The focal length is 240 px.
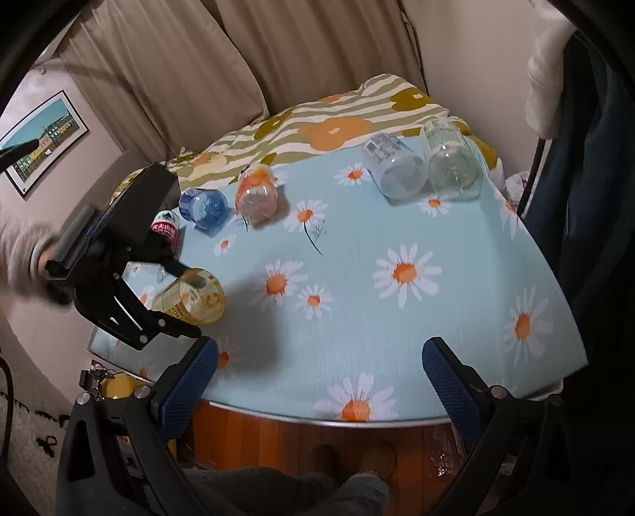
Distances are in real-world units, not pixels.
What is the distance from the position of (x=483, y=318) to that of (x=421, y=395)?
0.081 meters

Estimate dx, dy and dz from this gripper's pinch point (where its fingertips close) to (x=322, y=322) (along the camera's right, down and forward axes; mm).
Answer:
(3, 11, 89)

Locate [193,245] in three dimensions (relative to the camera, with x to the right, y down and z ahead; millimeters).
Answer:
(-213, -43, 379)

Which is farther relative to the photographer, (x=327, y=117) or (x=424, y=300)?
(x=327, y=117)

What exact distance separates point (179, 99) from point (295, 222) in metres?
1.670

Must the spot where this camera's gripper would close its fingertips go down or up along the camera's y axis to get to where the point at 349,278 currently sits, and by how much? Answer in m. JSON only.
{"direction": "up", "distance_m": 0.029}

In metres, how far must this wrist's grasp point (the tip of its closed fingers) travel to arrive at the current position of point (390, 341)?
0.084

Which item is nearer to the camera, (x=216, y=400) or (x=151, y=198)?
(x=151, y=198)

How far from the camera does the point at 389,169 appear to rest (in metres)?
0.237

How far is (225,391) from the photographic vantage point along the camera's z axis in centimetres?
20.6

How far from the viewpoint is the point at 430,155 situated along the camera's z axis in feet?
0.756

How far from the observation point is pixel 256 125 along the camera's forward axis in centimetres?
125.1

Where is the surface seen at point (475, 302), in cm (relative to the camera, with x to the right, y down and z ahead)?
(13.4, 2.7, 17.5)

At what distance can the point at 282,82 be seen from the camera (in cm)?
118.0

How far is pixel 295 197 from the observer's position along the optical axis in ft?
1.135

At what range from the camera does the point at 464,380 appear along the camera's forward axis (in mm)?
72

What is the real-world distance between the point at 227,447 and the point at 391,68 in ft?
7.307

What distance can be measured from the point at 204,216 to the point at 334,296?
256mm

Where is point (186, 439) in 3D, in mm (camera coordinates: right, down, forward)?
(-673, 868, 888)

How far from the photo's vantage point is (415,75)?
1008 mm

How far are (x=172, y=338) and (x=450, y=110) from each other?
4.516 feet

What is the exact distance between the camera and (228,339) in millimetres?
242

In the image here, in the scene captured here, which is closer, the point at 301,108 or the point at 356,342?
the point at 356,342

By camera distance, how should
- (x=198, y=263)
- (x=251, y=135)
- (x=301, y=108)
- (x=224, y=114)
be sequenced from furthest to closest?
(x=224, y=114), (x=251, y=135), (x=301, y=108), (x=198, y=263)

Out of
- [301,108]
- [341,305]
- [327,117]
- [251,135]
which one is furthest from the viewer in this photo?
[251,135]

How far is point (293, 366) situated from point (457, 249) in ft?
0.621

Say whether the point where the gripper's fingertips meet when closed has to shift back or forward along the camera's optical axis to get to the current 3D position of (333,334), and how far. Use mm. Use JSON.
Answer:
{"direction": "forward", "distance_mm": 79}
